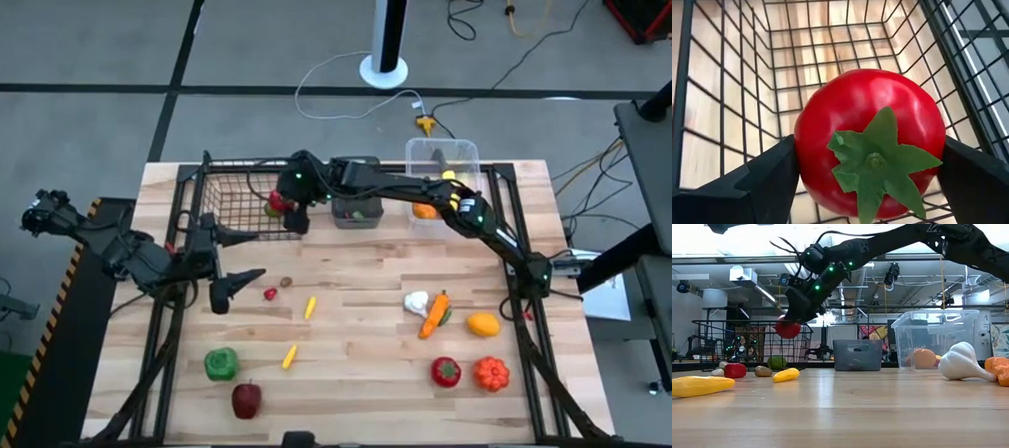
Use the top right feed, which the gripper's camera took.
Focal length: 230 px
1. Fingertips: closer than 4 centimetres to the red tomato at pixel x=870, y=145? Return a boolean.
true
